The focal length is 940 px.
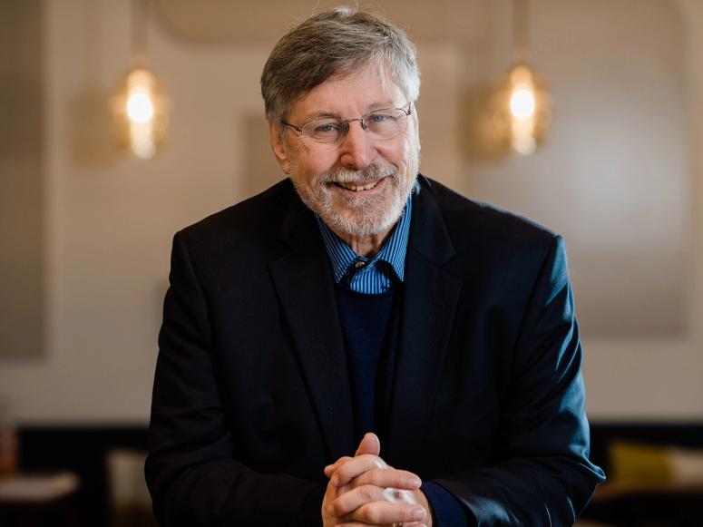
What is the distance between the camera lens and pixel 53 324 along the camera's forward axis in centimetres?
504

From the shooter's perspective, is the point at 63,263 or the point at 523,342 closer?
the point at 523,342

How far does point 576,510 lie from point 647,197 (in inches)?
149

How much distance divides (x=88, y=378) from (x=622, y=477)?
2801 mm

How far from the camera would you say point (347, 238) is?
5.63 feet

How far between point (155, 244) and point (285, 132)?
3.50m

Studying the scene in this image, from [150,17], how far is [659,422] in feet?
11.3

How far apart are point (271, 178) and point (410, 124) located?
3408mm

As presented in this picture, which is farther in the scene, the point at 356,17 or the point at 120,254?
the point at 120,254

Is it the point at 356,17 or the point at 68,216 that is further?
the point at 68,216

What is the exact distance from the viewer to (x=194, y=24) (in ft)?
16.3

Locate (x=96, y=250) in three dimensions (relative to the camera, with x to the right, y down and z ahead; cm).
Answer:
(-135, -7, 500)

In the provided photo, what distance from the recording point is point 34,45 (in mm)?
4980

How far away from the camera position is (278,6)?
4.97 metres

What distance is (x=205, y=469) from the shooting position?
153 cm

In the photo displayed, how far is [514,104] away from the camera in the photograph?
443 centimetres

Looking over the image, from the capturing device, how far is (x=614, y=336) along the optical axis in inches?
199

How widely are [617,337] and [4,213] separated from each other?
3323mm

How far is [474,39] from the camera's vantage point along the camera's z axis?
5012 mm

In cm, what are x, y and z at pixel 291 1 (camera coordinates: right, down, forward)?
(-32, -139, 499)

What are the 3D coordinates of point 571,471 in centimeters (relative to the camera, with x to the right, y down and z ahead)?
(36, 34, 154)
